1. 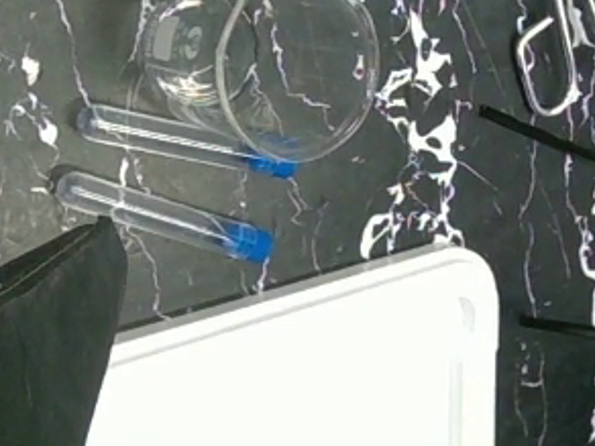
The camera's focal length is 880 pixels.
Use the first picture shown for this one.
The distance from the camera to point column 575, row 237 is 46cm.
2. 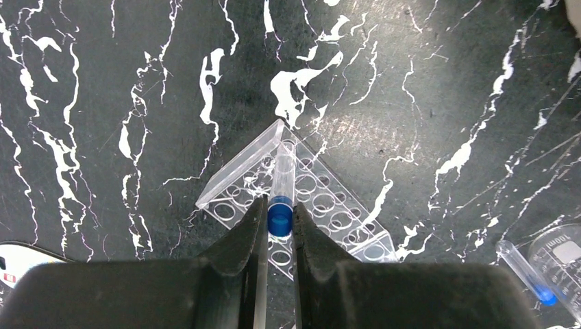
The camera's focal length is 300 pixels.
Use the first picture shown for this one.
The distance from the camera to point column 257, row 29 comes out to 33cm.
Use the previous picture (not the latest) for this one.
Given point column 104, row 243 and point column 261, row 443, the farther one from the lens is point column 261, row 443.
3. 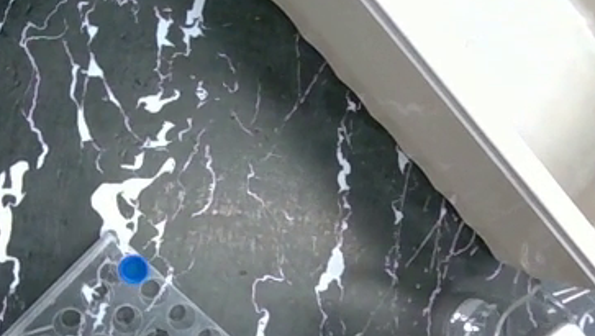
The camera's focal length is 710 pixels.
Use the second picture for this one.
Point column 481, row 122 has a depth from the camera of 19cm.
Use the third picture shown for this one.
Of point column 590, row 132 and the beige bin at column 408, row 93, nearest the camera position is the beige bin at column 408, row 93.
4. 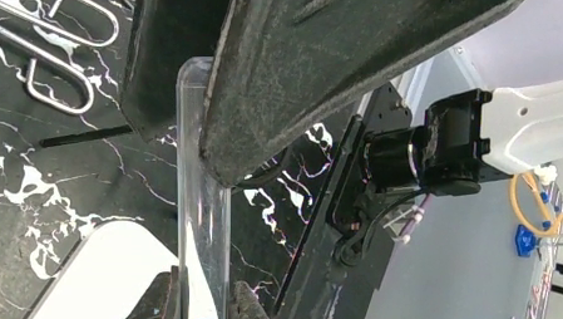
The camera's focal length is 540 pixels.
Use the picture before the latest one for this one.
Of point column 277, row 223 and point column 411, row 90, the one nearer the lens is point column 411, row 90.
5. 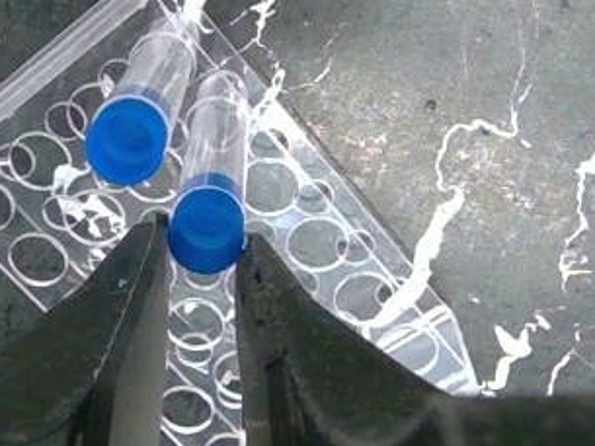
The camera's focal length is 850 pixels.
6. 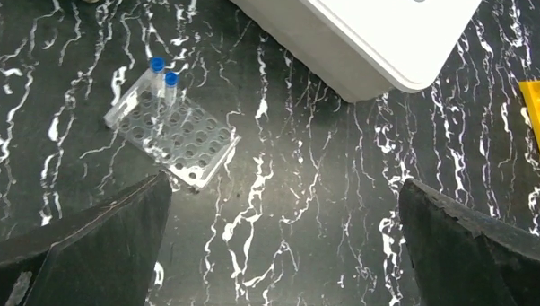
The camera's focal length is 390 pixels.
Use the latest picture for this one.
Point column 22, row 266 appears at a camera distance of 7cm.
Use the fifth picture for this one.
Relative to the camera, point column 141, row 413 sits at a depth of 11cm.
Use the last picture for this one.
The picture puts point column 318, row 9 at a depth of 39cm.
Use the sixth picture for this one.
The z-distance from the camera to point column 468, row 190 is 58cm.
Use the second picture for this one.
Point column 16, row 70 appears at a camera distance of 20cm.
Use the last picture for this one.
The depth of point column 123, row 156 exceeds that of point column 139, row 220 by 33cm.
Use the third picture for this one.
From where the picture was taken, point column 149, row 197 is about 40cm away.
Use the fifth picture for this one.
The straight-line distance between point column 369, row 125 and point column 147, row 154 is 10cm.
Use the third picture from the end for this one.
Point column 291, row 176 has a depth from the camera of 52cm.
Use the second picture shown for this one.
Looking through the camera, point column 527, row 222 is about 23cm away.
